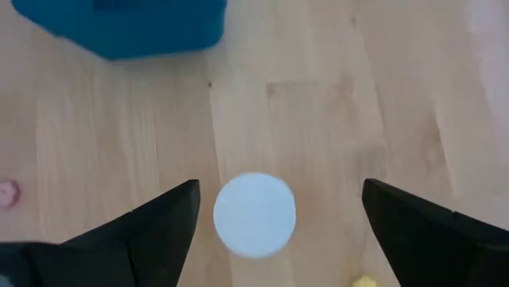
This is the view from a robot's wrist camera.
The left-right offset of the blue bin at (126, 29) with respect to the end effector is 9.5 cm left.
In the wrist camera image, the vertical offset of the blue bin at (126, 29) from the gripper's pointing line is 6.8 cm up.
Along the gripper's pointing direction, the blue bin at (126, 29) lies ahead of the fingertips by 8.5 cm.
